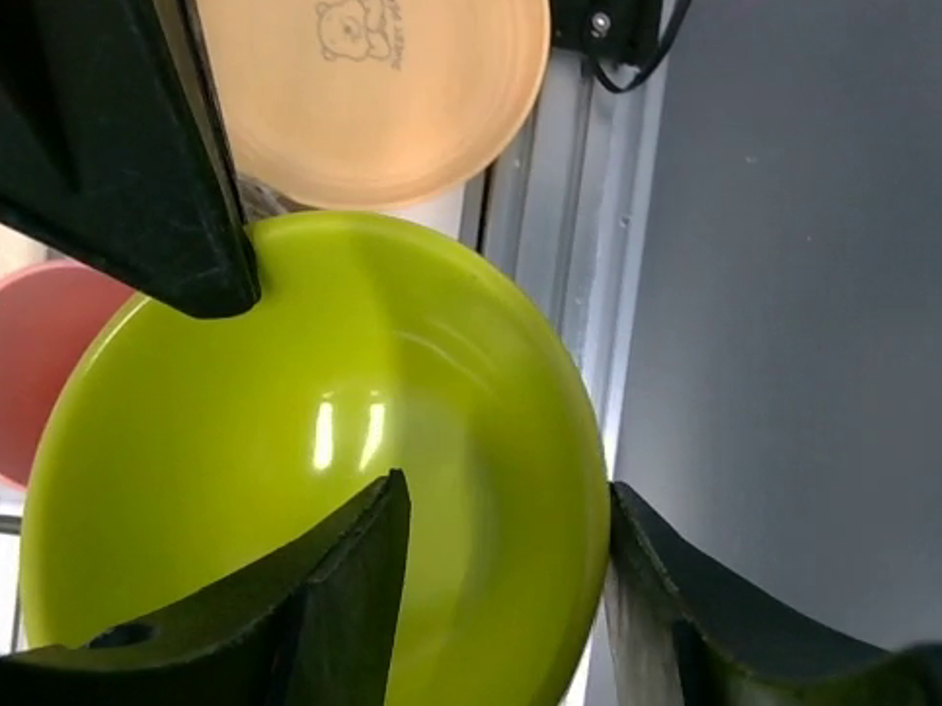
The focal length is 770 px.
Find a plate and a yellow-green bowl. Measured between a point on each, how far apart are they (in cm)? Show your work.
Plate: pixel (381, 55), depth ≈ 40.3 cm
Yellow-green bowl: pixel (203, 437), depth ≈ 16.1 cm
Difference across the image ≈ 19.2 cm
Depth difference = 40.3 - 16.1 = 24.2 cm
Straight-line distance = √(difference across the image² + depth difference²) = √(19.2² + 24.2²) = 30.9 cm
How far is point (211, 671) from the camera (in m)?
0.062
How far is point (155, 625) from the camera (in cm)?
7.9
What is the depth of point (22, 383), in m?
0.293
